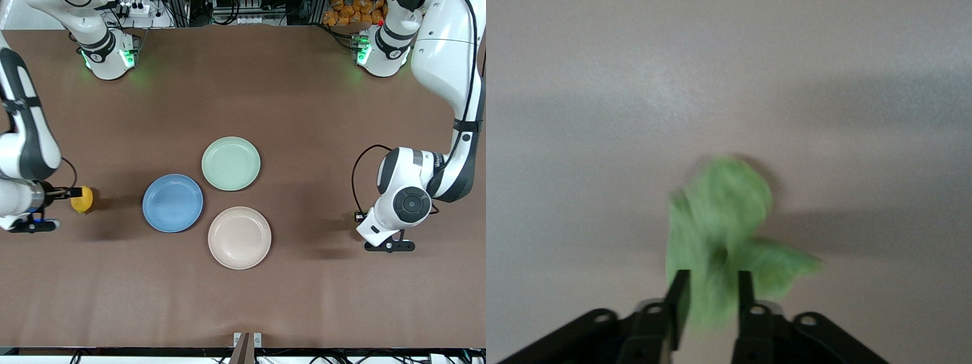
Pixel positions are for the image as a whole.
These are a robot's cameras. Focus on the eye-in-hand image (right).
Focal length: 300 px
the crinkled green lettuce at (x=720, y=220) alignment move from the gripper axis:
0.3 cm right, then 3.4 cm up
end effector approach offset of the crinkled green lettuce at (x=720, y=220):
4.5 cm
